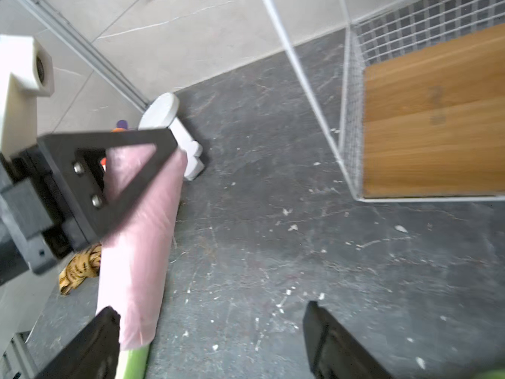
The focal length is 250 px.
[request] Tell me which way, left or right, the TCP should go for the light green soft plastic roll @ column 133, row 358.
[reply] Left
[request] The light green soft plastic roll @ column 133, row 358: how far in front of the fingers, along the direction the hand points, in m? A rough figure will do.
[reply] 0.14 m
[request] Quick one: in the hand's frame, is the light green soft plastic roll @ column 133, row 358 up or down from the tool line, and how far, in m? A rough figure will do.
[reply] 0.27 m down
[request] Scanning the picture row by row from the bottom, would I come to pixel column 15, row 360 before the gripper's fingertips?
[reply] Yes
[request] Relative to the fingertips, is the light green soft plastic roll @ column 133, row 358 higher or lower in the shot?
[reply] Lower
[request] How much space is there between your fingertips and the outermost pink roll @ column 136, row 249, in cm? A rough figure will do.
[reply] 8 cm
